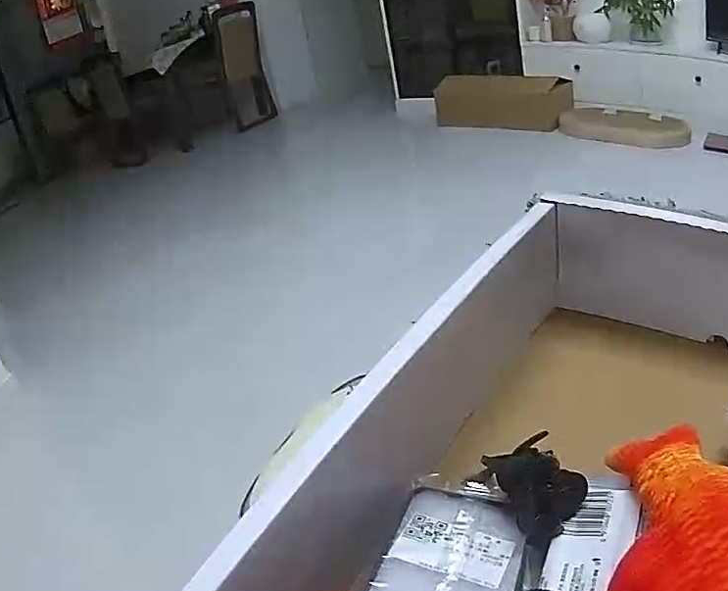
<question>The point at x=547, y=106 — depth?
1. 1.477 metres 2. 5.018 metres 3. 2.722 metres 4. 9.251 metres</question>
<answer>3</answer>
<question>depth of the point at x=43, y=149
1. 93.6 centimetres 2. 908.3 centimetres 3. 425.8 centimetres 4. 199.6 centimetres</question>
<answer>3</answer>
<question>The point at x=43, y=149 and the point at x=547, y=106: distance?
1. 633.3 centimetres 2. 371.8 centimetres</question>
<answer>2</answer>
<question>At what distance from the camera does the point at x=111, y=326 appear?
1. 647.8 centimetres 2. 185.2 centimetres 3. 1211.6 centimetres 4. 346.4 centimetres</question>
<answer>2</answer>
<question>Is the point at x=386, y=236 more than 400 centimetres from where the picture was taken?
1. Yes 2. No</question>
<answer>2</answer>
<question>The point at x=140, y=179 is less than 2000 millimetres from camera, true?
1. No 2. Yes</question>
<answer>1</answer>
